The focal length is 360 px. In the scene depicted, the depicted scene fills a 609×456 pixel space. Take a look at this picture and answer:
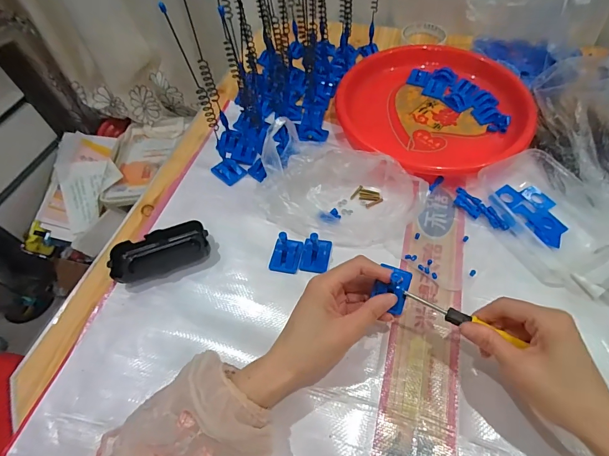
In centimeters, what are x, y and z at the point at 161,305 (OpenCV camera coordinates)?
(-16.1, 8.8, 42.6)

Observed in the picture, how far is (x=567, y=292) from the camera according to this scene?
383mm

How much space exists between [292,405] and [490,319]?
0.21 meters

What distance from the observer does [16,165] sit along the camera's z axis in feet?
3.56

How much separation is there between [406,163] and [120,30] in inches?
34.31

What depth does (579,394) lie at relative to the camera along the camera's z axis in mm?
254

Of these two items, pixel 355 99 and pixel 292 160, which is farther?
pixel 355 99

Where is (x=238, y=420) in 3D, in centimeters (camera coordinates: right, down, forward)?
(-5.1, 15.1, 28.5)

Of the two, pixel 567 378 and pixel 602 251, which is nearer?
pixel 567 378

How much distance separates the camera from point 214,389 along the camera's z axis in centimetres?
29.5

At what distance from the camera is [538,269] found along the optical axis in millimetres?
403

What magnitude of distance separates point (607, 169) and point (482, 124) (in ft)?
0.62

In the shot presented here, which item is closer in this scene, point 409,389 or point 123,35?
point 409,389

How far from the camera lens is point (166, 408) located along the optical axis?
0.28 meters

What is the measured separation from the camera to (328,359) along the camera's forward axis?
31.5 cm

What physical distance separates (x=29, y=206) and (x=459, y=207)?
1199 mm

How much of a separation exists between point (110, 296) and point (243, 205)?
191mm

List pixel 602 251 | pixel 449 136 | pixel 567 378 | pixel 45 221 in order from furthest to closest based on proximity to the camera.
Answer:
pixel 45 221 → pixel 449 136 → pixel 602 251 → pixel 567 378

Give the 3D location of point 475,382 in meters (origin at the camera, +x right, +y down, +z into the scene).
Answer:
(0.172, 0.155, 0.343)

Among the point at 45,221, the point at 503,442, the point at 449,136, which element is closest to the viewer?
the point at 503,442

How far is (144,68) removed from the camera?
105.3 centimetres

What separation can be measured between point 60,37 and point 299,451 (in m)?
1.20

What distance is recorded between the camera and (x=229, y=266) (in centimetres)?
45.3
